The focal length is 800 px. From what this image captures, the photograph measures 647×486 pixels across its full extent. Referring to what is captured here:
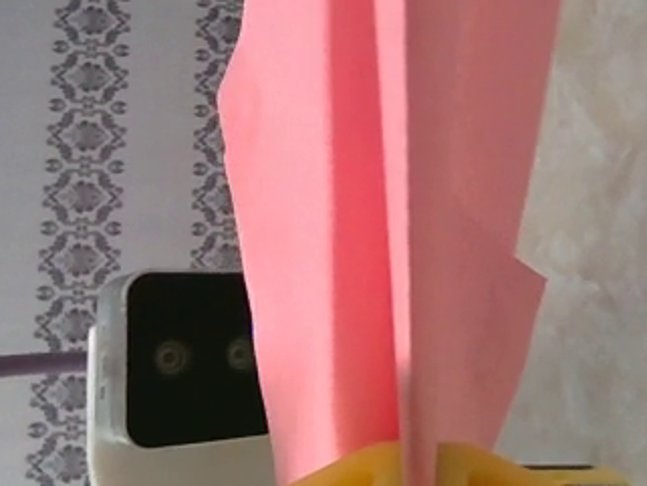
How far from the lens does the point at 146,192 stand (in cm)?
78.5

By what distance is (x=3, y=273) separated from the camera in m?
0.75

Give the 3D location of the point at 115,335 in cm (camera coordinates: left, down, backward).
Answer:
(4.9, 2.2, -19.7)

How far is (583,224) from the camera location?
48.1cm

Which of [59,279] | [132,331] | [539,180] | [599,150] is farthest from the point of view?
[59,279]

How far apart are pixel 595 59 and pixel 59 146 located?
522 mm

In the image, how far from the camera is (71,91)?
790mm

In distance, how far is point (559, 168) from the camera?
515 millimetres

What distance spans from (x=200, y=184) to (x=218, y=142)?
47 millimetres

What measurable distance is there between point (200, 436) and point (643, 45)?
1.077 feet

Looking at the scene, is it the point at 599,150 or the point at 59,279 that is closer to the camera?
the point at 599,150

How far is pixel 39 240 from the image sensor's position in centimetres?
76.3

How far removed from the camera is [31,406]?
738 millimetres

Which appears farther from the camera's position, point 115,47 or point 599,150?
point 115,47

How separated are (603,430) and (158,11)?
0.60 meters

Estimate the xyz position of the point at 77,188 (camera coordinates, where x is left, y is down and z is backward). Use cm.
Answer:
(22.9, -5.3, -77.6)

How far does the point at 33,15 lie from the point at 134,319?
68.8cm

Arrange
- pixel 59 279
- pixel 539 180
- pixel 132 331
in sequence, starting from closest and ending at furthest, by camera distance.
pixel 132 331 → pixel 539 180 → pixel 59 279

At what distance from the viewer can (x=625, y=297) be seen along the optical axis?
0.43m

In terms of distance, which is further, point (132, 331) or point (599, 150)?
point (599, 150)

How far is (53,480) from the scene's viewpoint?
73.1 cm

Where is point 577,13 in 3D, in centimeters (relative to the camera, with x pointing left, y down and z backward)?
(-16.2, -14.7, -48.5)
